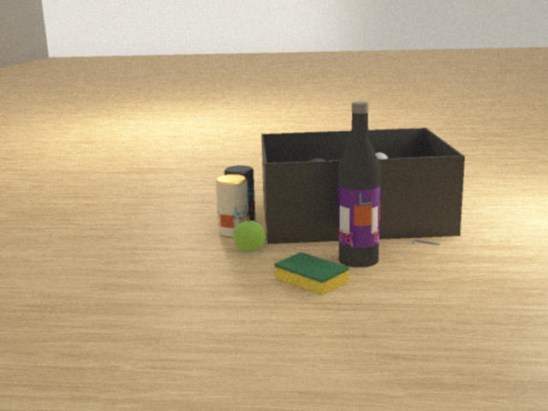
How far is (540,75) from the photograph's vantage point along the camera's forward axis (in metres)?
3.815

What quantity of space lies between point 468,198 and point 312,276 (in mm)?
658

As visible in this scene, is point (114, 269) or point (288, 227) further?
point (288, 227)

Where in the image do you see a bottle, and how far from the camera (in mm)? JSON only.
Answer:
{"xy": [359, 195], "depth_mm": 1214}

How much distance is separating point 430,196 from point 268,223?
33.3 cm

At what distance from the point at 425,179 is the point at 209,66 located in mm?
3690

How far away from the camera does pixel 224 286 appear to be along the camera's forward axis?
46.98 inches

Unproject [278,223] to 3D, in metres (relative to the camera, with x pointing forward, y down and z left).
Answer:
(1.374, 0.036, -0.010)

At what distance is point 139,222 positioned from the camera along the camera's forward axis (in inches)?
60.88

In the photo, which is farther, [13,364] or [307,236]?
[307,236]

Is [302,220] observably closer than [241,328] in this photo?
No

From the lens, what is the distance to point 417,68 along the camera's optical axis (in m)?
4.314

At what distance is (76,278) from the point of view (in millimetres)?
1245

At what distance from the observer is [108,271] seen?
1272 mm

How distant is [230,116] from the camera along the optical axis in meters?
2.833

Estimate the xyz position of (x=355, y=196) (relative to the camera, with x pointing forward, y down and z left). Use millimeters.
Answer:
(1216, -16, -147)

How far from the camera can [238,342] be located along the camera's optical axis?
99.9 centimetres

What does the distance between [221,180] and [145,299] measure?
1.152 ft
